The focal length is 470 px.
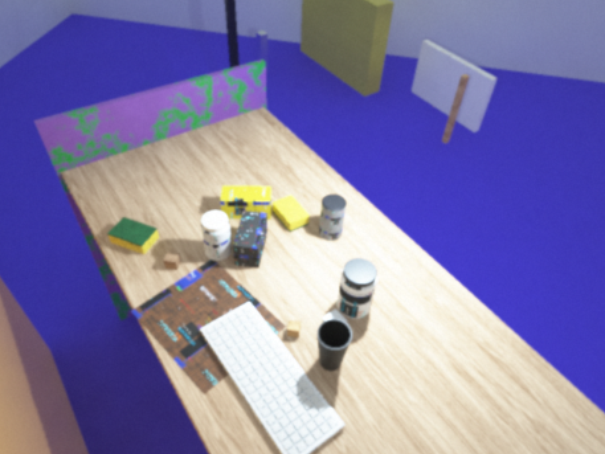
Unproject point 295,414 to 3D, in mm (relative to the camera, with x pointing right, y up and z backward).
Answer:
(-13, -373, -942)

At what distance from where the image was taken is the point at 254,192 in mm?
1309

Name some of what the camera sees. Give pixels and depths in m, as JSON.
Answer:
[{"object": "sponge", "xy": [133, 234], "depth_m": 1.232}, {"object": "box", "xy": [245, 200], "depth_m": 1.285}, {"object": "keyboard", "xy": [272, 383], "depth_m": 0.986}, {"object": "jar", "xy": [356, 287], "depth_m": 1.035}]

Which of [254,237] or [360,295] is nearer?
[360,295]

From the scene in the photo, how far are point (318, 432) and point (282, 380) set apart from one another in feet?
0.419

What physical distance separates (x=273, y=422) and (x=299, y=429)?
54mm

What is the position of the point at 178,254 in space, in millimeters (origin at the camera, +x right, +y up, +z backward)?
(-312, -70, -1199)

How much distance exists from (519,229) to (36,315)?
2.356 metres

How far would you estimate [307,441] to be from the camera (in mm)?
907

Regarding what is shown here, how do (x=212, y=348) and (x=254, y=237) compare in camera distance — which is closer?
(x=212, y=348)

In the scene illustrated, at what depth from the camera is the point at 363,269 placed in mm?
1051

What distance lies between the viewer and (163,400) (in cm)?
179.5

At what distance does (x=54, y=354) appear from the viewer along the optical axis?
191.3cm

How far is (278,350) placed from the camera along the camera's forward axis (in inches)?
40.89

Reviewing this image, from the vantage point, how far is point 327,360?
0.987 meters

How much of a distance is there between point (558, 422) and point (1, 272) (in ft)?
7.395

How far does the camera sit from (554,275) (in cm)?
227.1

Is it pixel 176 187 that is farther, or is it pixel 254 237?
pixel 176 187
